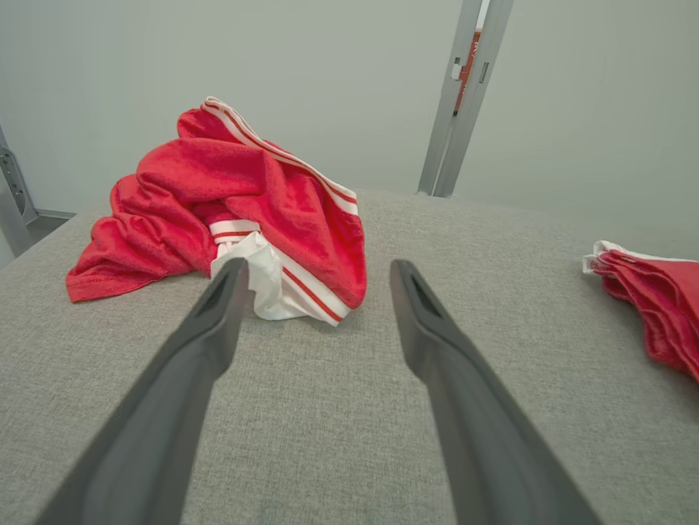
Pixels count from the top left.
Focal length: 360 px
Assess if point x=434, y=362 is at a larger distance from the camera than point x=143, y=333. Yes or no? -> no
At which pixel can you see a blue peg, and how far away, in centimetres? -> There isn't a blue peg in this view.
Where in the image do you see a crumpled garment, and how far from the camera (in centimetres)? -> x=228, y=211, 28.2 cm
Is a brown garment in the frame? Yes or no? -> no
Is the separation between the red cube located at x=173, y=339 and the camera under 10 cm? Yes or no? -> No red cube in view, so I can't say.
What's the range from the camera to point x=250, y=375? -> Point x=250, y=375 sits about 21.3 cm away.
